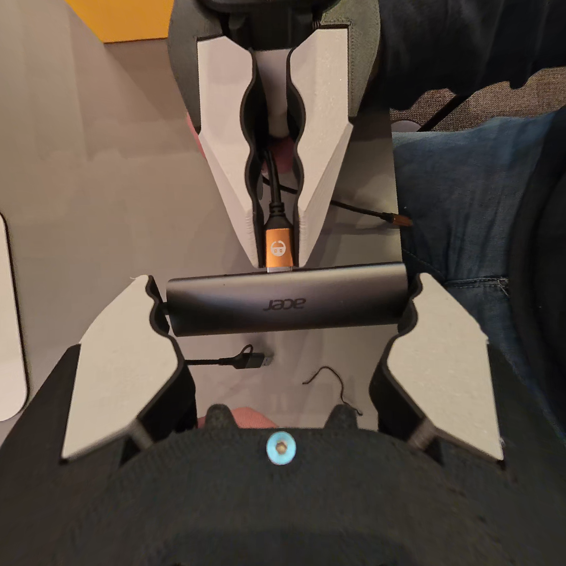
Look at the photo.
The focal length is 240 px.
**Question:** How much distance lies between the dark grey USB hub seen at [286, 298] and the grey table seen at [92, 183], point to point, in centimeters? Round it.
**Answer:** Around 27 cm

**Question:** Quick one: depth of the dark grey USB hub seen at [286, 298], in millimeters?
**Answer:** Around 108 mm

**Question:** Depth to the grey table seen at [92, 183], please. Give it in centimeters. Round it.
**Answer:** Around 25 cm

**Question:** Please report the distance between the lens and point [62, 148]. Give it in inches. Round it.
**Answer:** Around 10 in

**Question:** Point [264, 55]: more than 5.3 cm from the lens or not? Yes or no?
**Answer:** Yes

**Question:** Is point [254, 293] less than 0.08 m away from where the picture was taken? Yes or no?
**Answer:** No

